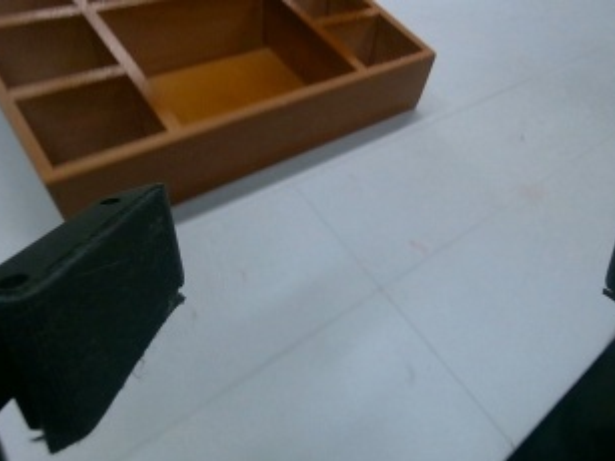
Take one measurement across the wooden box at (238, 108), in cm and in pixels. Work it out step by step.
True span ≈ 25.5 cm
Endpoints: (3, 108), (409, 108)
Apparent span = 409 - 3 = 406 px
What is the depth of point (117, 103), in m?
0.250
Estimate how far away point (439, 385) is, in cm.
22.8
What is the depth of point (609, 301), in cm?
28.3
